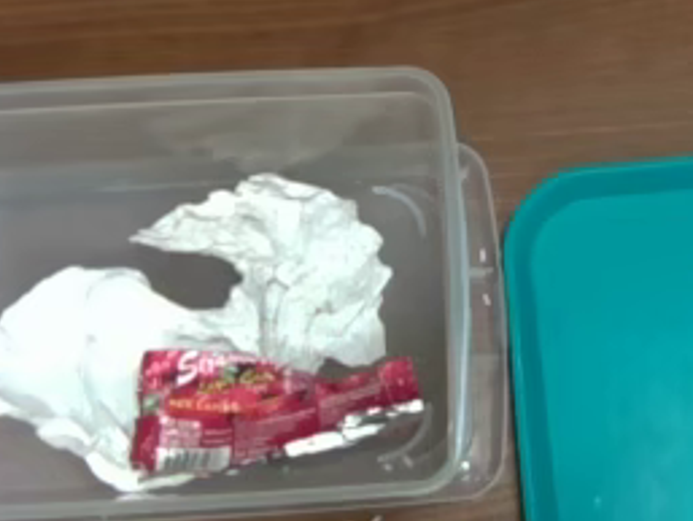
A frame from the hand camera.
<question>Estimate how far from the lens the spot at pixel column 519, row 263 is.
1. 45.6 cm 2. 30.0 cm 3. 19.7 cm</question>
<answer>1</answer>
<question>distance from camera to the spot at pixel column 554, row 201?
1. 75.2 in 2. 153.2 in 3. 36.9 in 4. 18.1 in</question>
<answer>4</answer>
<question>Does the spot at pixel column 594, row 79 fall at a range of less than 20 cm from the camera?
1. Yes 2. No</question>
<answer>2</answer>
